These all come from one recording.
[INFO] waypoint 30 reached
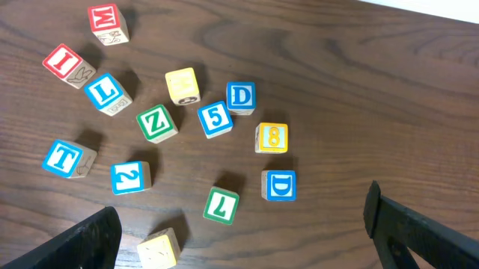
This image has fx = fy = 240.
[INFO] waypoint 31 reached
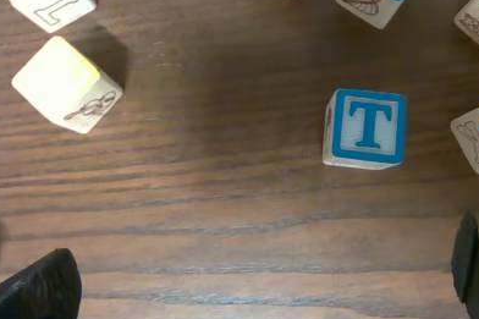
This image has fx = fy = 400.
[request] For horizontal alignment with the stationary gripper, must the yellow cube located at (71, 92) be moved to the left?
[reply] no
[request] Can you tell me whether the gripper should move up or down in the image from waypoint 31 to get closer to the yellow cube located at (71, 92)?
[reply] up
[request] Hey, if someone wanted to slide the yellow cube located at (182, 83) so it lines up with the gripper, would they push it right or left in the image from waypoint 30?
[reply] right
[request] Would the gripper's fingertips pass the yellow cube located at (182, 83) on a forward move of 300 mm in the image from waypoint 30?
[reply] yes
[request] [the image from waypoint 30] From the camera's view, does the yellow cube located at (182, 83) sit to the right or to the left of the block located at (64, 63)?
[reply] right
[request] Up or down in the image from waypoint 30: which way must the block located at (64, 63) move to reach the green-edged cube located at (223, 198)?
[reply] down
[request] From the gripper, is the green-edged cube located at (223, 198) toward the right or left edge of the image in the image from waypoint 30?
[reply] left
